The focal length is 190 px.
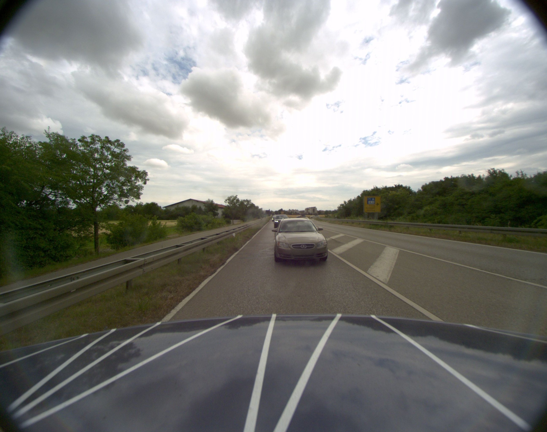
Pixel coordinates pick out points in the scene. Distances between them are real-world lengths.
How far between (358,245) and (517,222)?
54.6 feet

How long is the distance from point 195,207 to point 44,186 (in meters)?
76.2

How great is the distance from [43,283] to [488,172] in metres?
36.2

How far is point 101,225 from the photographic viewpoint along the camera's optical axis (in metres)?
10.4

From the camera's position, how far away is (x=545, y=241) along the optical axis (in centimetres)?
699

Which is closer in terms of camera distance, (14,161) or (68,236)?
(14,161)

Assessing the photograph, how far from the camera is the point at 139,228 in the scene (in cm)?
1241

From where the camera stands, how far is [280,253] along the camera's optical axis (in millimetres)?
5756

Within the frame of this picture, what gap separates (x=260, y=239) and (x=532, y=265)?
1207 centimetres

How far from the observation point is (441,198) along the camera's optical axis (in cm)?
2350

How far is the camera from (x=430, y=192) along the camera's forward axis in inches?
1061

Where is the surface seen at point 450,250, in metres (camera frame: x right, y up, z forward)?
(7.40, -1.34, 8.09)

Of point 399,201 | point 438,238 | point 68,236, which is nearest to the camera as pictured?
point 68,236

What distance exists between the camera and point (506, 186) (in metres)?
18.0

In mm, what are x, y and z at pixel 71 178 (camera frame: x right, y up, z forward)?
(-7718, 1515, 7285)

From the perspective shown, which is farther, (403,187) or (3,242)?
(403,187)

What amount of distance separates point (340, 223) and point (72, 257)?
2732 cm

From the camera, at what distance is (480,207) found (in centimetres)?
1812

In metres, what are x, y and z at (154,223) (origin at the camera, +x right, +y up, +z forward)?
(-8.99, -0.39, 14.41)

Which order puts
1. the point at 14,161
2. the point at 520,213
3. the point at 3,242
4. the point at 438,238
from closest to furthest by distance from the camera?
1. the point at 14,161
2. the point at 3,242
3. the point at 438,238
4. the point at 520,213

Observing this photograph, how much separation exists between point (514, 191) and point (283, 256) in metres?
22.1

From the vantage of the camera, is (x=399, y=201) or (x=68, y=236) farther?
(x=399, y=201)

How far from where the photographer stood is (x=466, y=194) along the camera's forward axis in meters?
21.8
